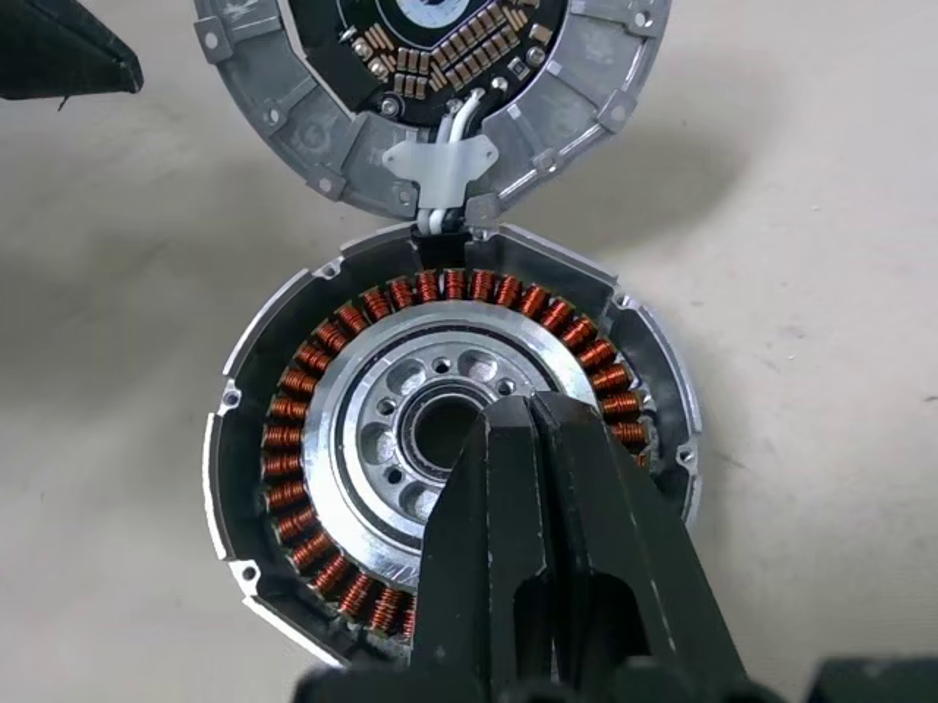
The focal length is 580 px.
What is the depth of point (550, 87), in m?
0.125
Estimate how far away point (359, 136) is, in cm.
13.1
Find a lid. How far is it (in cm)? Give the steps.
Location: (428, 106)
Edge pixels: (245, 115), (629, 115)
Apparent span = 629 - 245 = 384 px
True span: about 8.5 cm
Distance = focal length * true span / apparent span = 580 * 8.5 / 384 = 12.8 cm
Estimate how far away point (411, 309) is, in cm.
13.5
